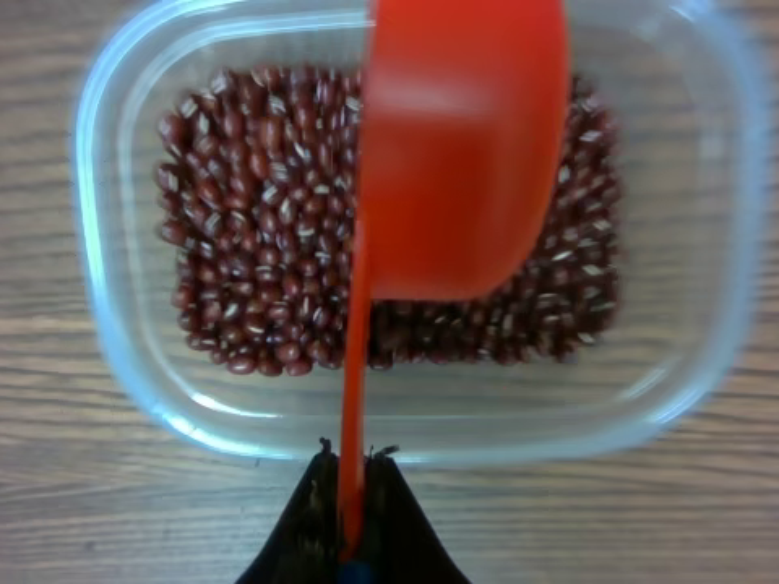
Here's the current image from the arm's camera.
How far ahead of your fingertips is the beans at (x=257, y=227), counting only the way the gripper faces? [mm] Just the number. 76
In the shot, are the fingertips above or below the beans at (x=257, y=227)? below
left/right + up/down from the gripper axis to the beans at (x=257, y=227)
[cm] left: 3.2 and up: 2.4
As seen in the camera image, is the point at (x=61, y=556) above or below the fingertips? below
